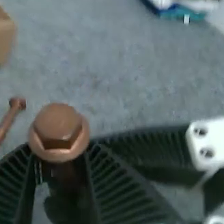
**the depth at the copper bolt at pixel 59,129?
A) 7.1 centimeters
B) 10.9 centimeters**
B) 10.9 centimeters

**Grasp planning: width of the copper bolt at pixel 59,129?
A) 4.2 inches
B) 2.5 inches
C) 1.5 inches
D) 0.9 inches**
D) 0.9 inches

